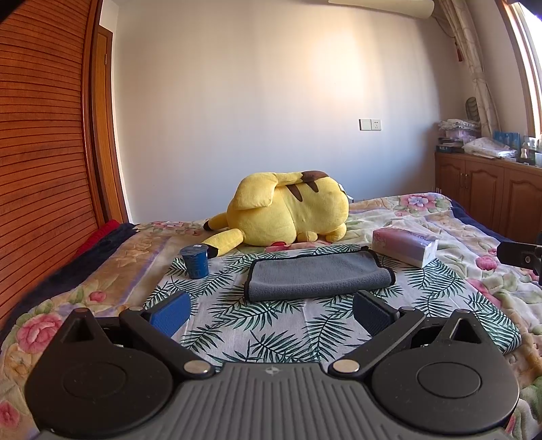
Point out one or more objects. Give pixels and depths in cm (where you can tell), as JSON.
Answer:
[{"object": "palm-leaf cloth", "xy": [271, 325], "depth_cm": 38.2}, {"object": "wooden wardrobe", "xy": [41, 152]}, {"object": "tissue pack", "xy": [403, 245], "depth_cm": 52.4}, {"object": "blue cup", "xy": [195, 261], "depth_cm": 53.5}, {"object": "yellow plush toy", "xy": [288, 210], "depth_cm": 74.2}, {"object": "black hem", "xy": [247, 285], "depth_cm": 45.7}]

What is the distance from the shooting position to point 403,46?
1.346 meters

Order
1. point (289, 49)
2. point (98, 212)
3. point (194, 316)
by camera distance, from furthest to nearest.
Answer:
point (289, 49) → point (98, 212) → point (194, 316)

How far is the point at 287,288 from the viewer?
1.480ft

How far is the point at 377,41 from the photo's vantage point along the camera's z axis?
4.429 ft

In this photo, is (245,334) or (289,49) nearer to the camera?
(245,334)

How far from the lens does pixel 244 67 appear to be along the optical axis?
144.6 cm

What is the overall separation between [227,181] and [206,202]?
0.715 ft

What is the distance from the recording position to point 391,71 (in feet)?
4.689

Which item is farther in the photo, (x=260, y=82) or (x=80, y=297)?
(x=260, y=82)

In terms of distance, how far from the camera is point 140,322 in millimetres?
81

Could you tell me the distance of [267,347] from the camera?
1.104ft

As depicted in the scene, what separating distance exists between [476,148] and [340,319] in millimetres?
1563

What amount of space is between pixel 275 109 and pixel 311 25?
0.741 m

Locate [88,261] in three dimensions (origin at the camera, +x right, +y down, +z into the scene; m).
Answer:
(-0.539, 0.077, 0.585)

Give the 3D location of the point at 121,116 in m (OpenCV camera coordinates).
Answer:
(-1.165, -0.906, 1.512)

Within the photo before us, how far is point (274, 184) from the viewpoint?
0.739 meters

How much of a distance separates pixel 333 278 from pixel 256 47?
5.494 feet
